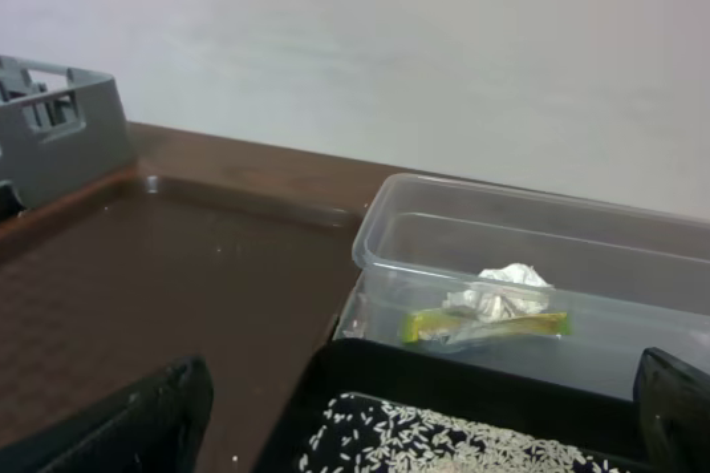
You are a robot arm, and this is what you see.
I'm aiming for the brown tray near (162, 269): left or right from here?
left
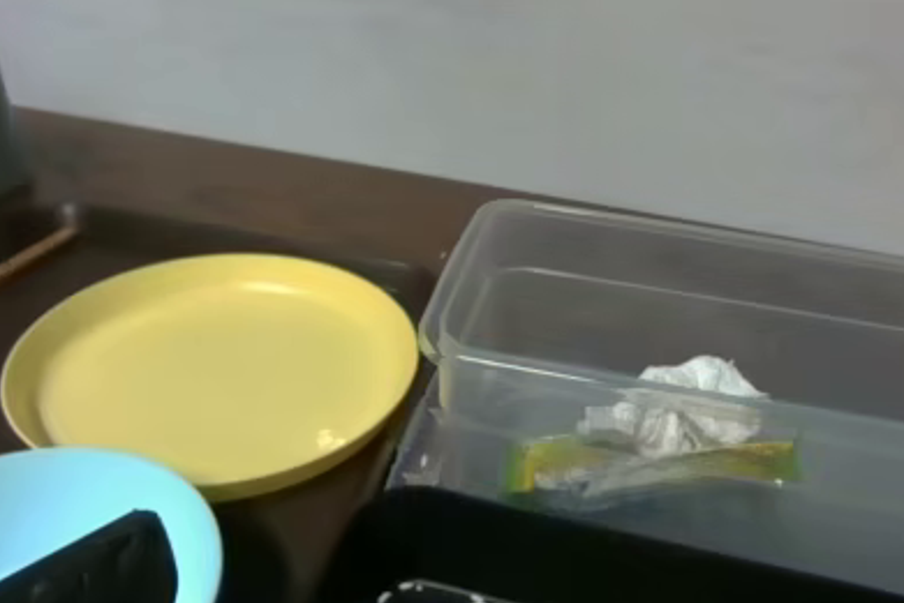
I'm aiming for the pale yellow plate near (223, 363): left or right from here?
left
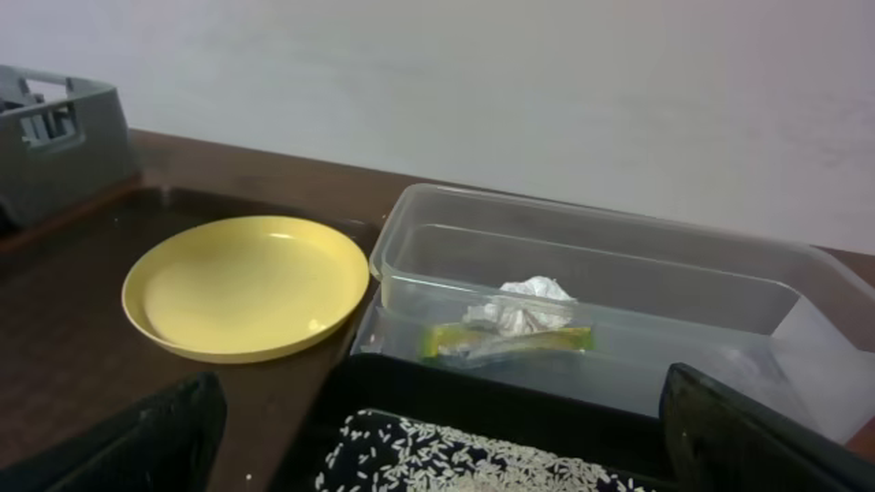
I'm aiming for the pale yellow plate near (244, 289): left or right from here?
left
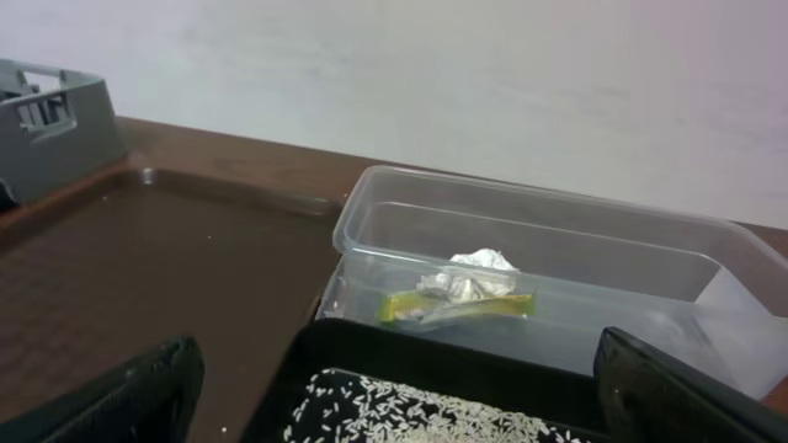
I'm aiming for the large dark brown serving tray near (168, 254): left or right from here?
left
